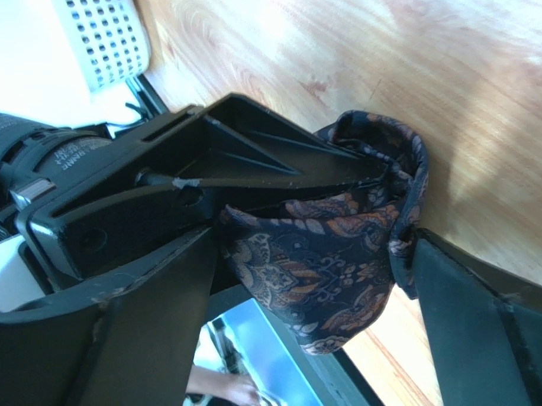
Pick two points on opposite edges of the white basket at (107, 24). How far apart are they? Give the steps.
Actual span: about 7.9 cm
Edge pixels: (67, 37), (135, 8)
Span in pixels = sqrt((135 - 67)^2 + (37 - 8)^2) = 74 px
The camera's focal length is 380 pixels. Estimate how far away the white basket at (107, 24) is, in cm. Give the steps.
Distance from the camera = focal length * actual span / span in pixels = 380 * 7.9 / 74 = 40.6 cm
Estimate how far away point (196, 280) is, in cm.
9.9
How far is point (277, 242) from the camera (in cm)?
12.6
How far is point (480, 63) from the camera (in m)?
0.11
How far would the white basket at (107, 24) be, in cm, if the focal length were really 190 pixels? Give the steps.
Distance from the camera = focal length * actual span / span in pixels = 190 * 7.9 / 74 = 20.3 cm
